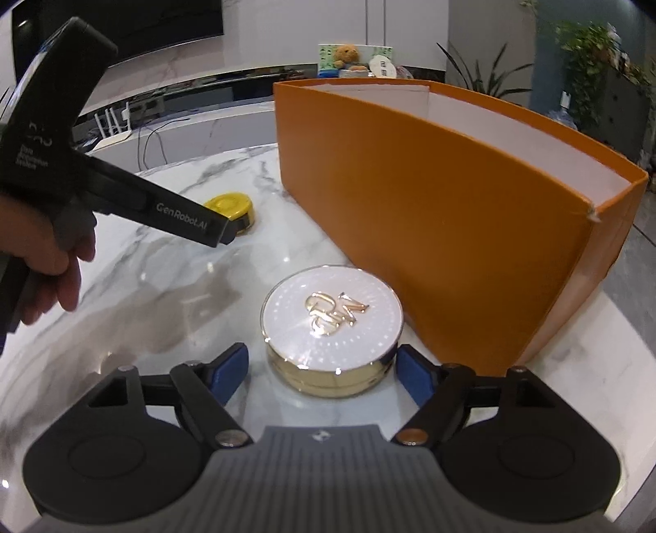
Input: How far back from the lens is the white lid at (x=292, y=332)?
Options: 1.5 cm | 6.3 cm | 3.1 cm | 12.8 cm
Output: 12.8 cm
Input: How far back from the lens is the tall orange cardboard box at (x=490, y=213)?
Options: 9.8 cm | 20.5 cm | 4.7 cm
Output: 9.8 cm
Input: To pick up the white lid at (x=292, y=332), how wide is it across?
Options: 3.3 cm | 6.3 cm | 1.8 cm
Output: 6.3 cm
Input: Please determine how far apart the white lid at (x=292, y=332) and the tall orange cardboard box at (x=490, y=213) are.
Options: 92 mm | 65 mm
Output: 92 mm
